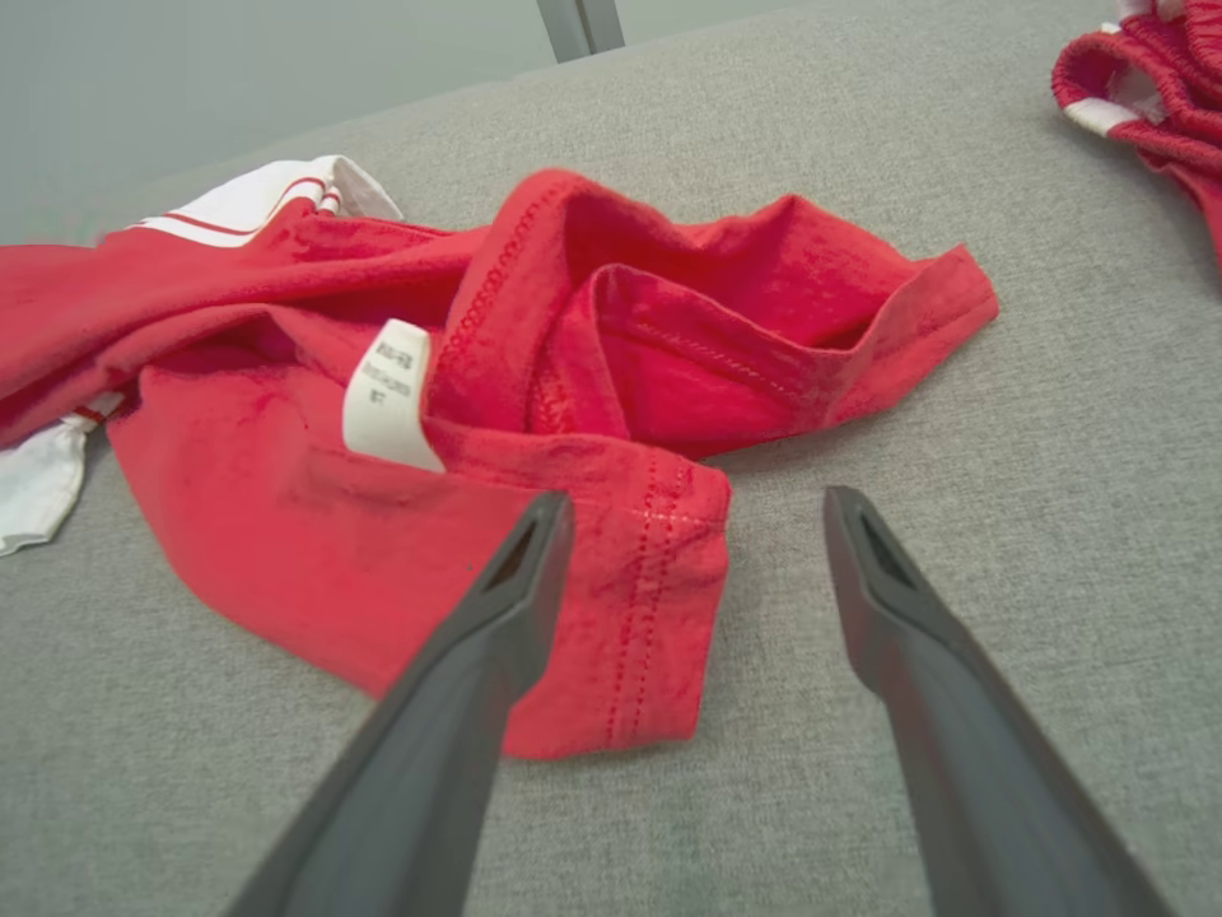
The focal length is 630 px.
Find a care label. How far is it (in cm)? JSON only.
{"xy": [388, 396], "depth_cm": 12.8}
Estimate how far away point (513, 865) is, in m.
0.145
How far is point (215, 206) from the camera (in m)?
0.288
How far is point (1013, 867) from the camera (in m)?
0.055
